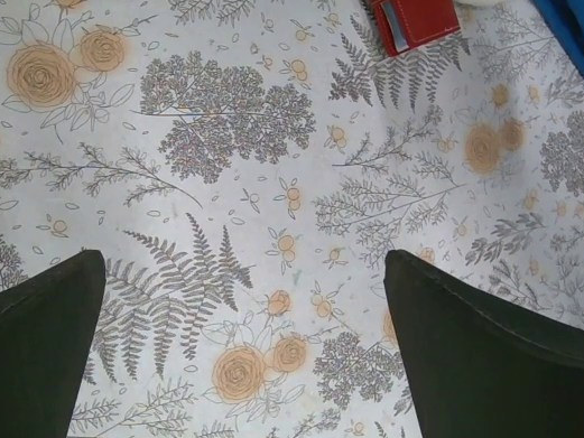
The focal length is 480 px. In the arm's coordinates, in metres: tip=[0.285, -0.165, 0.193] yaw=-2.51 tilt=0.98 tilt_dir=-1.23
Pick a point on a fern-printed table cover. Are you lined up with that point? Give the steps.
Fern-printed table cover: pixel (173, 121)
Where the gripper would land if lowered straight down: (139, 232)
Gap right in the image ≈ 0.021 m
Gap up in the image ≈ 0.075 m
Image right, in the arm's axes = (cos(yaw), sin(yaw)) = (cos(-2.51), sin(-2.51)) = (-0.807, -0.590)
Image up, in the arm's axes = (-sin(yaw), cos(yaw)) = (0.590, -0.807)
Move = gap right × image right + gap up × image up = 0.021 × (-0.807, -0.590) + 0.075 × (0.590, -0.807) = (0.027, -0.073) m
Goal = tip + move = (0.285, -0.165) + (0.027, -0.073) = (0.312, -0.238) m
Length of the move = √(0.027² + (-0.073)²) = 0.078 m
Lined up (within 0.02 m)? 0.078 ≥ 0.02, so no
